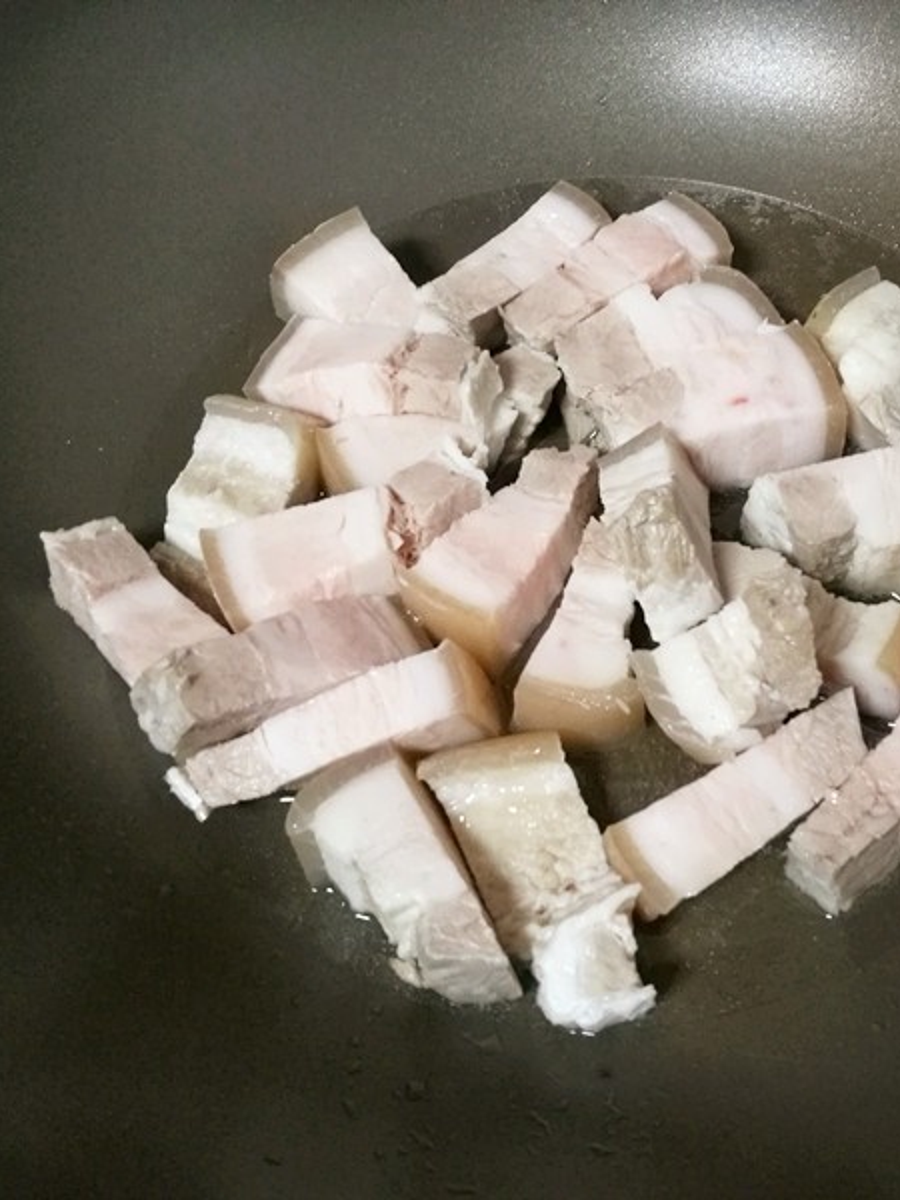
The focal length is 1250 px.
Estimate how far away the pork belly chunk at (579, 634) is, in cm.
25.1
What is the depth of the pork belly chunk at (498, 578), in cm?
26.0
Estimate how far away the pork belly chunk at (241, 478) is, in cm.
25.8
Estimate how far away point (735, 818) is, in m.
0.225
